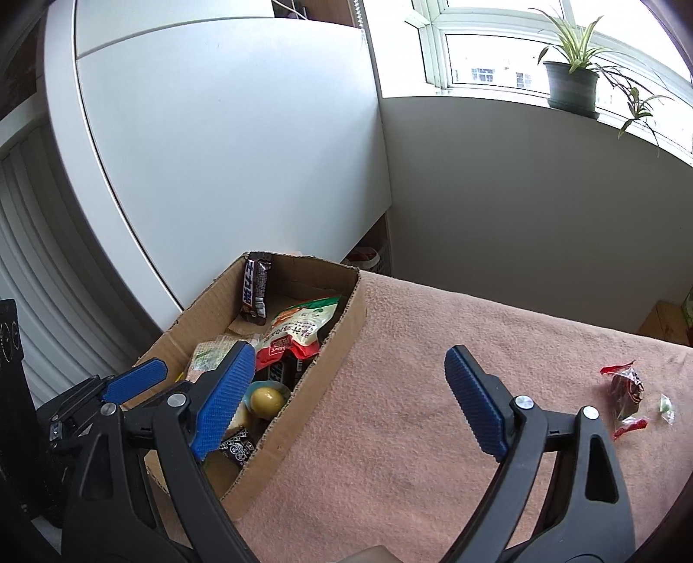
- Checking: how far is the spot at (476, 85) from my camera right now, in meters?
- That's 0.957 meters.
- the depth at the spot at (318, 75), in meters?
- Around 0.394 meters.
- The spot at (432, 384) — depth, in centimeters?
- Somewhere near 21.4 centimeters.
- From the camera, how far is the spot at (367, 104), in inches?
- Somewhere near 21.7 inches.
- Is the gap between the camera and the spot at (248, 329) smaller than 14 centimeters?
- nope
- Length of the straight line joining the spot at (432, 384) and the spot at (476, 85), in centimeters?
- approx 138.3 centimeters
